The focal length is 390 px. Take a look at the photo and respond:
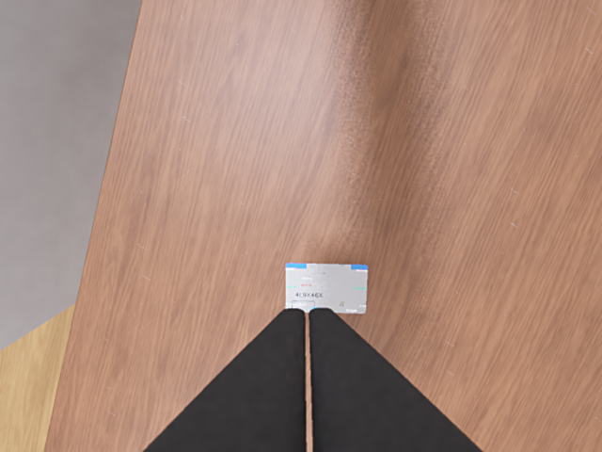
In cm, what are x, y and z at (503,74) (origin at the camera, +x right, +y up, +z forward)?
(19.3, 14.4, 37.5)

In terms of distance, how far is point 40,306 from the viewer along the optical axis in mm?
836

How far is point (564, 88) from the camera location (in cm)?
37.5

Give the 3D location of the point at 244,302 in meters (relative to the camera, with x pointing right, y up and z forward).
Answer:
(-0.062, -0.083, 0.427)

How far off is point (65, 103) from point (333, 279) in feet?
1.999

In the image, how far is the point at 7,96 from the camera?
22.80 inches

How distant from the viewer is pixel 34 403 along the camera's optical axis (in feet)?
4.910

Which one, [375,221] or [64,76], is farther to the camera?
[64,76]

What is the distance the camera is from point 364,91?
38.2cm

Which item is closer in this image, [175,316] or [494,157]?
[494,157]

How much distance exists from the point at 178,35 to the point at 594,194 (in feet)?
1.434

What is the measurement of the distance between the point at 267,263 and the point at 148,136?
17.7 centimetres

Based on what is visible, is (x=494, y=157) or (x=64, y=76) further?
(x=64, y=76)

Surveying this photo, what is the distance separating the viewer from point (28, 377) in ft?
4.844

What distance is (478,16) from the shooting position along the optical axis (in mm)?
366

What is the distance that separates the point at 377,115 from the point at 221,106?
15.4 centimetres

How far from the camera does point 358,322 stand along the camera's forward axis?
0.427 metres
